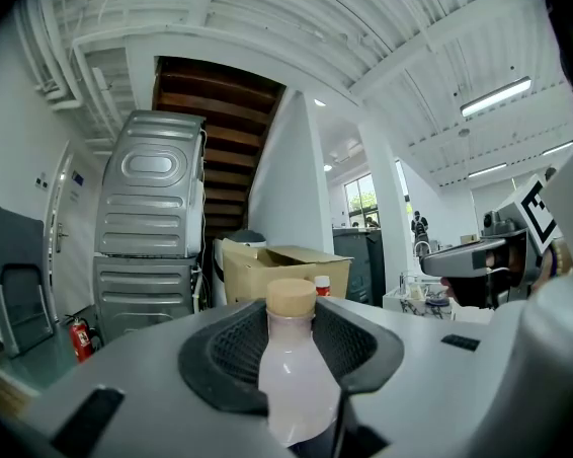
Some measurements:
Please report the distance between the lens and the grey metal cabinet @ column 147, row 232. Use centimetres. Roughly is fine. 56 cm
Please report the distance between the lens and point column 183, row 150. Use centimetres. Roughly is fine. 68 cm
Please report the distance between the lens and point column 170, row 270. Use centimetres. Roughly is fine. 60 cm
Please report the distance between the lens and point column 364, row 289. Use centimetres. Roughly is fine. 126 cm
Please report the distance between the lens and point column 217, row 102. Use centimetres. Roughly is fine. 118 cm
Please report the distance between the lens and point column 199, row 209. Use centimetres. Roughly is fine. 83 cm
